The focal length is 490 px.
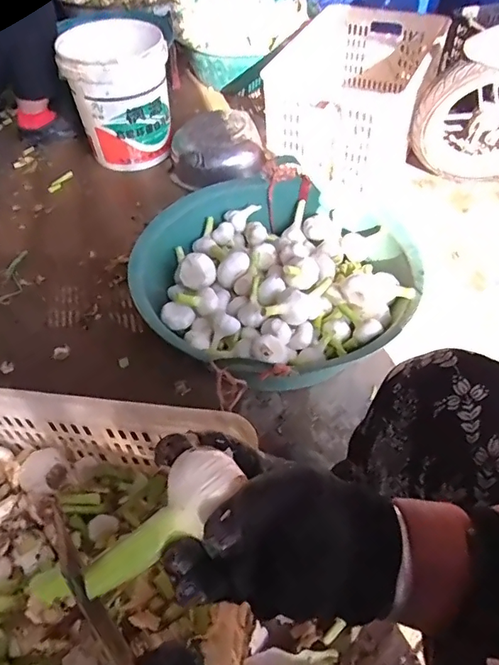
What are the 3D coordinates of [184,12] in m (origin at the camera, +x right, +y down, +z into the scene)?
(-0.256, -1.260, 1.913)

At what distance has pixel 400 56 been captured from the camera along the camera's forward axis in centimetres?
172.0

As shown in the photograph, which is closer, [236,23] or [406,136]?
[406,136]

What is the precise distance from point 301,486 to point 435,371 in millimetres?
230

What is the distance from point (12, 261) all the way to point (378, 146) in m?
1.002

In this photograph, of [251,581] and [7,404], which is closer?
[251,581]

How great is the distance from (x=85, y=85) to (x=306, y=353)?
100.4 centimetres

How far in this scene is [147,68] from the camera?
4.426ft

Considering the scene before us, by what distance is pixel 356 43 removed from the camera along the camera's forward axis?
1.682m

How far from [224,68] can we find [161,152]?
49.7 centimetres

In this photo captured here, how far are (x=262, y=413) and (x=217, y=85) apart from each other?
4.768ft

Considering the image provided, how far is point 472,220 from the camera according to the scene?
1.393 metres

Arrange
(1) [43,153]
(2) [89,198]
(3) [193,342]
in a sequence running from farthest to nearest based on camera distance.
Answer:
1. (1) [43,153]
2. (2) [89,198]
3. (3) [193,342]

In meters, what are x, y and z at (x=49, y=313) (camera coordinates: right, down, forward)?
(-0.458, -0.044, 1.116)

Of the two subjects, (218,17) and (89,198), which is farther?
(218,17)

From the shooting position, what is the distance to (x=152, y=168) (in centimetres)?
155.3

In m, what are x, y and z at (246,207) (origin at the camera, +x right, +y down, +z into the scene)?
(-0.008, -0.296, 1.147)

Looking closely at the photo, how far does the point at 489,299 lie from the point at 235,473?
114.6 cm

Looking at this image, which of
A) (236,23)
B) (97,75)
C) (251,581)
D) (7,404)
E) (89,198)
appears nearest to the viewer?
(251,581)

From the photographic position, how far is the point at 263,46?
66.59 inches

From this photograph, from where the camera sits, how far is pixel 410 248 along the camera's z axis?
1008mm

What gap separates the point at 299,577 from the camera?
0.262 metres

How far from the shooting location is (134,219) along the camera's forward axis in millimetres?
1359
